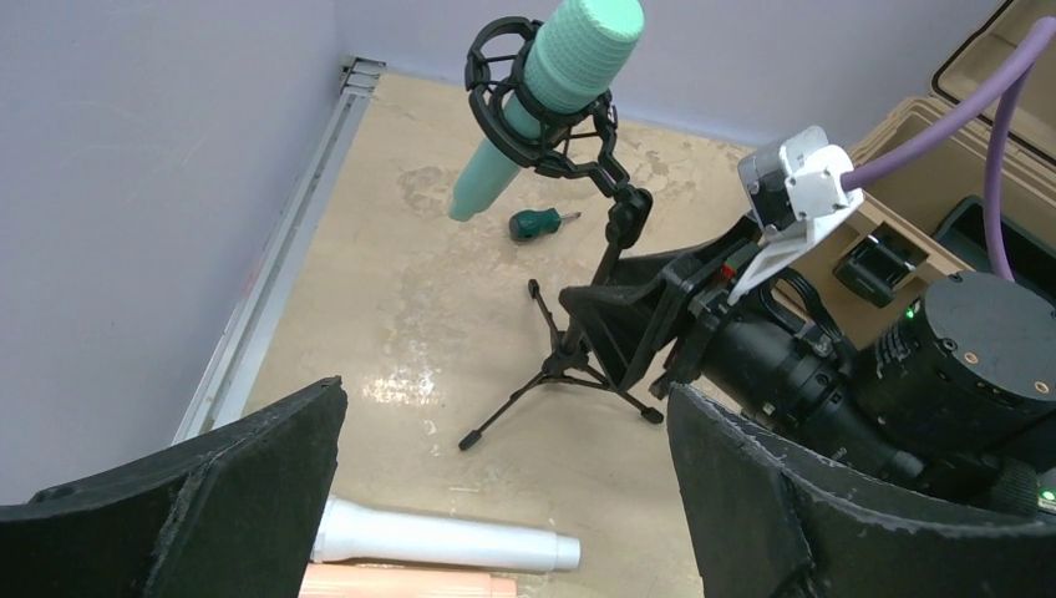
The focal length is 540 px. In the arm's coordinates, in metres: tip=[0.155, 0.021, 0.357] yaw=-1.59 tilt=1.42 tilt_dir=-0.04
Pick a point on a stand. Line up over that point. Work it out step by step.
Stand: pixel (568, 360)
Spot straight below the gripper: (464, 557)
Error right in the picture ≈ 0.080 m
Error up in the picture ≈ 0.157 m
Picture right, in the arm's axes = (cos(yaw), sin(yaw)) = (cos(-1.59), sin(-1.59)) = (-0.019, -1.000)
Picture up, in the arm's axes = (-sin(yaw), cos(yaw)) = (1.000, -0.019)
Move = error right × picture right + error up × picture up = 0.080 × (-0.019, -1.000) + 0.157 × (1.000, -0.019) = (0.155, -0.083) m
New position = tip + move = (0.155, 0.021) + (0.155, -0.083) = (0.310, -0.062) m
Length of the move = √(0.155² + (-0.083)²) = 0.176 m
Lined up before moving (within 0.02 m)? 0.176 ≥ 0.02, so no
